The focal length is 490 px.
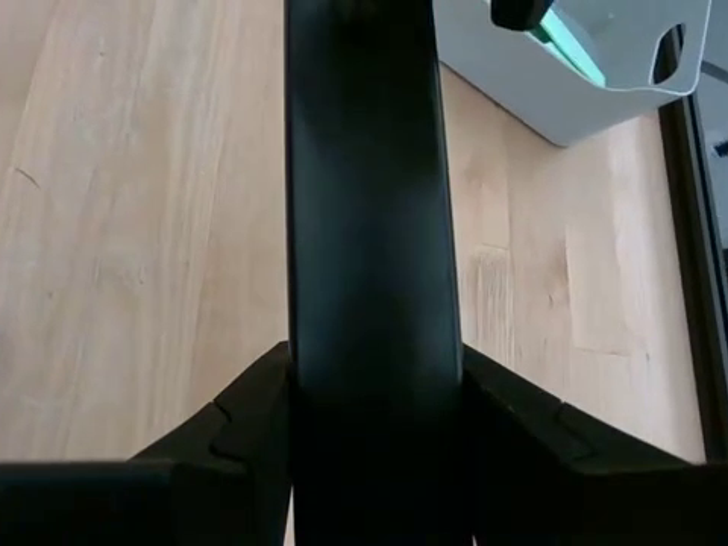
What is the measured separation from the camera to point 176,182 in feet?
0.78

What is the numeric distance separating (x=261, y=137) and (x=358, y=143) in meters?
0.19

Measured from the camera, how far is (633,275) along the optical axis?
1.214 ft

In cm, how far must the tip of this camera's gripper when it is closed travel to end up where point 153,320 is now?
14.5

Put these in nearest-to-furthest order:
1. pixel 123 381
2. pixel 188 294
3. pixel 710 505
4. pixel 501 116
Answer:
pixel 710 505 < pixel 123 381 < pixel 188 294 < pixel 501 116

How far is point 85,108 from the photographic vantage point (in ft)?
0.74

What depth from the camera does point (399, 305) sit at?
0.09 m

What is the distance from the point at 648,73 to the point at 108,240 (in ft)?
1.18

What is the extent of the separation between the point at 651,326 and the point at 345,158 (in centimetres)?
34.6

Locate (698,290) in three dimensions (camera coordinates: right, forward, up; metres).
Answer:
(0.246, 0.385, -0.013)

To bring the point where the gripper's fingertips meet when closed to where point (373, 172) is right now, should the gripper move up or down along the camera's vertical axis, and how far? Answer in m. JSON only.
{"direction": "up", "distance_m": 0.038}

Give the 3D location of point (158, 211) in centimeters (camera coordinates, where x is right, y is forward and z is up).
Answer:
(-10.0, 23.0, 3.0)

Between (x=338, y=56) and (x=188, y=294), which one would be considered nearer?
(x=338, y=56)

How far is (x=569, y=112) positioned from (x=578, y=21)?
4.80 inches

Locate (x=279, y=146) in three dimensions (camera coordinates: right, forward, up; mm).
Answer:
(-47, 269, 70)

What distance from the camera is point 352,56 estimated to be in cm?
9.7

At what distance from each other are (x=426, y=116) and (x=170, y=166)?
0.18 metres

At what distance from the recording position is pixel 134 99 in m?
0.24

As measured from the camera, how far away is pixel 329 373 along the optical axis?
0.272 feet

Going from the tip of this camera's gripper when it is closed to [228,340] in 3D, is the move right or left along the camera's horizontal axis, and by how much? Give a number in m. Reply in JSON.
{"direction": "left", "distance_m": 0.066}

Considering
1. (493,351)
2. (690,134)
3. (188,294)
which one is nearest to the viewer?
(188,294)

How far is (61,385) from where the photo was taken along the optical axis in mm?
194

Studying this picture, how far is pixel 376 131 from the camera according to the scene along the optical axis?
0.306 ft

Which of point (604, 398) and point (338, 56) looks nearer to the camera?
point (338, 56)

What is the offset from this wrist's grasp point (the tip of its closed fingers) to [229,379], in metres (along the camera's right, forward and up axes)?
(-0.064, 0.116, -0.031)

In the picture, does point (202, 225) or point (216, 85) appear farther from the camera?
point (216, 85)

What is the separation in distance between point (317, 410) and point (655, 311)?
36.1 centimetres
